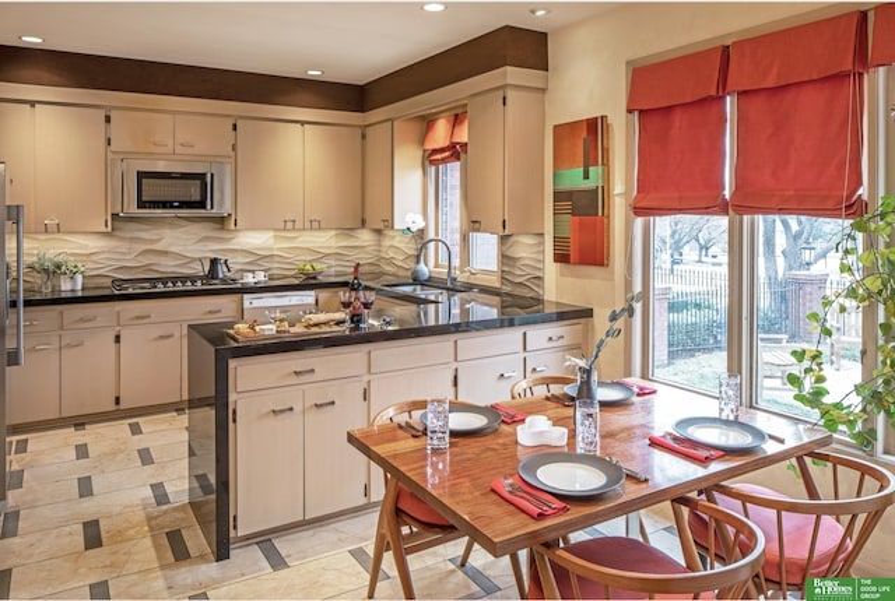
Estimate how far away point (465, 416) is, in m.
2.330
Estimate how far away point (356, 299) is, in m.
3.309
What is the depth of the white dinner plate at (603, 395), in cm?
266.2
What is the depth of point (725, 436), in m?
2.211
